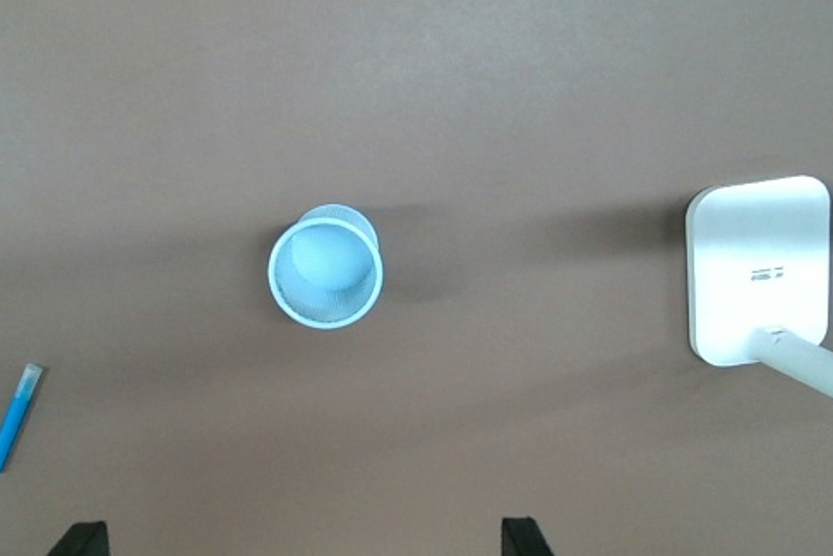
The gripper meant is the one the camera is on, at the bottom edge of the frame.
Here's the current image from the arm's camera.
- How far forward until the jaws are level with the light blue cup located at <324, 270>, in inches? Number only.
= 17.5
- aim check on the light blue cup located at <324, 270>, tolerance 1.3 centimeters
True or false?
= False
